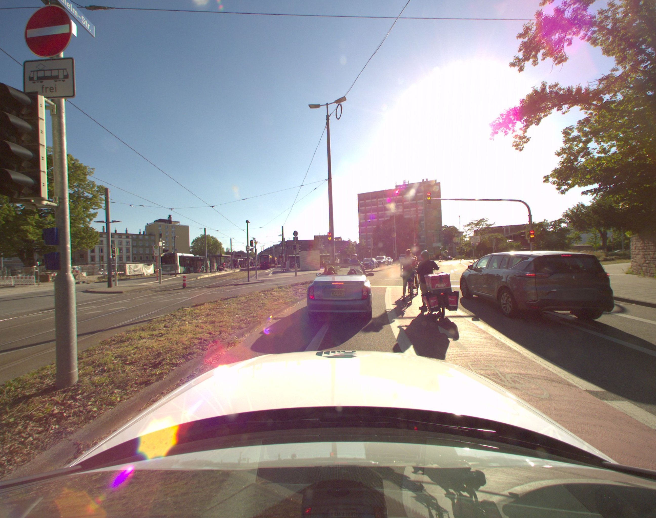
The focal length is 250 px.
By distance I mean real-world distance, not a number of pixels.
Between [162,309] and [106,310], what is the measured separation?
6.71 feet

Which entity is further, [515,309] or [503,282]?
[503,282]

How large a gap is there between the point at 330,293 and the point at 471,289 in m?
5.44

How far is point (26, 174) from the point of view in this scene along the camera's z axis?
274cm

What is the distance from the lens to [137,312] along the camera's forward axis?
807 centimetres

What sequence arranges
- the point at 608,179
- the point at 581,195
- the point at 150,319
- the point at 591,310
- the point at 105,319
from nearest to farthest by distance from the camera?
the point at 591,310, the point at 150,319, the point at 105,319, the point at 608,179, the point at 581,195

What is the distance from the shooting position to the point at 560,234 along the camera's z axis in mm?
72889

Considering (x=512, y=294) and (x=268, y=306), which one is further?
(x=268, y=306)

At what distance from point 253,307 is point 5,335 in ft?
18.8

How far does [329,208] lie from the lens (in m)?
16.6

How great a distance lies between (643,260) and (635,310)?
11484mm

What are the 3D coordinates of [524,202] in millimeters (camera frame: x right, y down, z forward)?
(12940, -3661, 16582)

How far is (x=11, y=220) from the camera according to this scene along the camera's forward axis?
3284 cm

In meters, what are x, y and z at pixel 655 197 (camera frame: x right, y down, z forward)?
(14.76, -2.72, 11.22)

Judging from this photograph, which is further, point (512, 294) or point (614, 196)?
point (614, 196)

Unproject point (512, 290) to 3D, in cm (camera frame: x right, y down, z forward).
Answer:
(433, 77, 590)

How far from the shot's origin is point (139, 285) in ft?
63.7

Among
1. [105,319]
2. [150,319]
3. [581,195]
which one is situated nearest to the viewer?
[150,319]

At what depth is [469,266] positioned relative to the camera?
836 cm

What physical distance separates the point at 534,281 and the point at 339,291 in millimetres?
4413

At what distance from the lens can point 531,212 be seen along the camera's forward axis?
16638 mm

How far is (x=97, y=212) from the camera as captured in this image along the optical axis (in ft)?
139

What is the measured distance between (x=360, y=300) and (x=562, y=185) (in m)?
12.4
